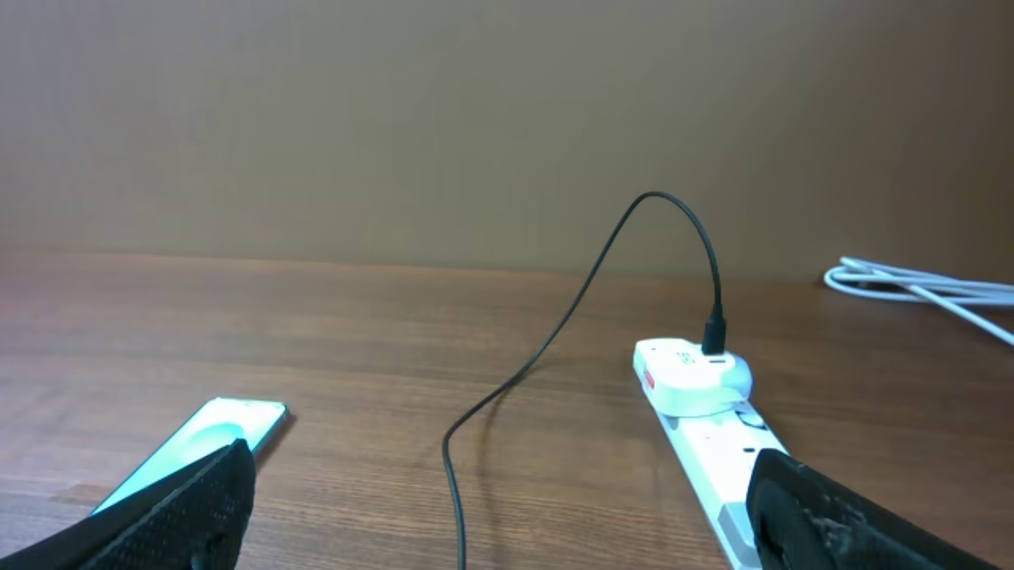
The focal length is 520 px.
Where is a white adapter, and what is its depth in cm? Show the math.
Position in the image: (694, 382)
Edge pixels: (681, 463), (764, 422)
Span in pixels = sqrt((764 - 681)^2 + (463 - 422)^2) = 93 px
Actual span ≈ 6.5 cm
Depth = focal length * actual span / span in pixels = 520 * 6.5 / 93 = 36.3 cm
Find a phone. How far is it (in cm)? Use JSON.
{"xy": [230, 418], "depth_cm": 37.6}
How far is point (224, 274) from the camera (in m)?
0.63
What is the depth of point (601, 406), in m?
0.41
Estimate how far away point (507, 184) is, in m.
0.61
